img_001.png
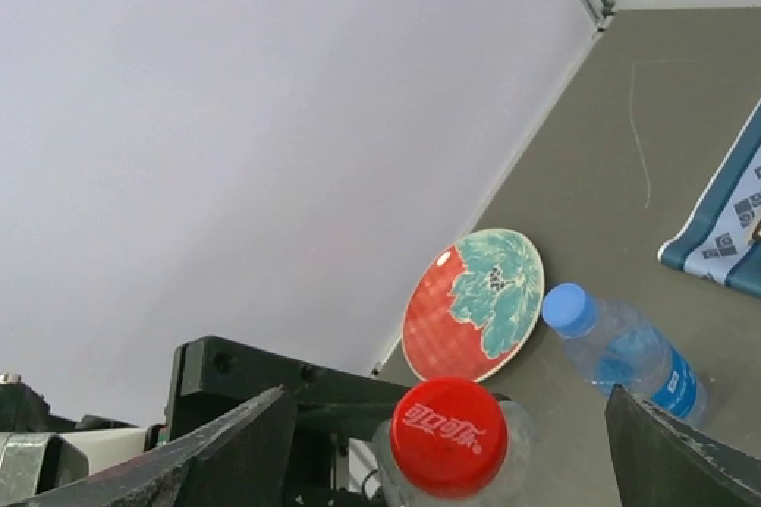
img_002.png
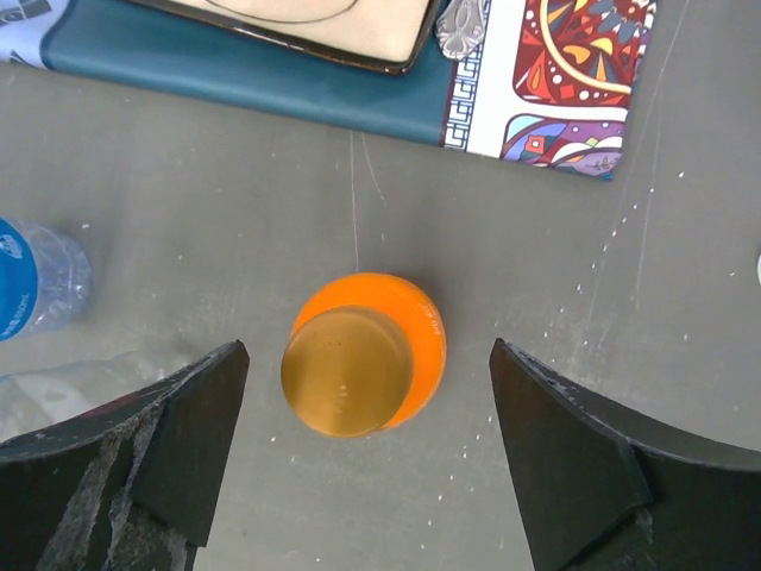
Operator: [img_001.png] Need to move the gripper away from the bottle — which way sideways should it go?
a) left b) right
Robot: a) left
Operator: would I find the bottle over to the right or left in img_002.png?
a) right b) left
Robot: b) left
